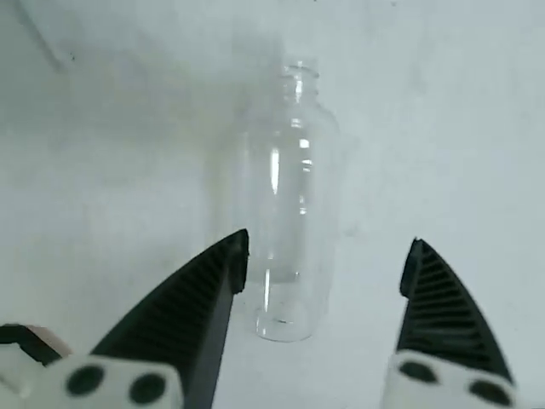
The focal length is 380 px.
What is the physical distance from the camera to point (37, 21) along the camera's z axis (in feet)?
0.475

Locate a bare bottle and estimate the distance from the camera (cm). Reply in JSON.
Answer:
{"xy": [294, 197], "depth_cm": 17.6}

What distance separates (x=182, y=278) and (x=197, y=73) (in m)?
0.086

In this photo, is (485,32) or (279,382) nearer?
(485,32)

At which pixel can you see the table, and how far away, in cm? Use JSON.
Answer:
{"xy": [102, 129], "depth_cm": 16.0}

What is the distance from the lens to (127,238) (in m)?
0.177

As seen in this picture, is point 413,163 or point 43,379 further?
point 413,163

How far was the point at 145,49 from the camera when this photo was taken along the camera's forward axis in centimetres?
15.0

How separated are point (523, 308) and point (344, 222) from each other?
113 millimetres

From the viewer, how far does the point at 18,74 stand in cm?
15.1

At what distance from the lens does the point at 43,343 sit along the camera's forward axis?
0.639ft

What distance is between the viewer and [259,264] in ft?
0.615

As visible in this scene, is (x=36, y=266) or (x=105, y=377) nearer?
(x=105, y=377)

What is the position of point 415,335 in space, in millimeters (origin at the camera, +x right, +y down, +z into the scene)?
(31, 30, 87)

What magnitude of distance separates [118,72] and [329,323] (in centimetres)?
15.3

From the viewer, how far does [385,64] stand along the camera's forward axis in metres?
0.158

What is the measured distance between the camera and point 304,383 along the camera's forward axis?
21.5cm

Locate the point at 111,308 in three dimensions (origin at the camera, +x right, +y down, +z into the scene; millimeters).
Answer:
(-84, 52, 191)

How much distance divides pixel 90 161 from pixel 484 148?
173mm
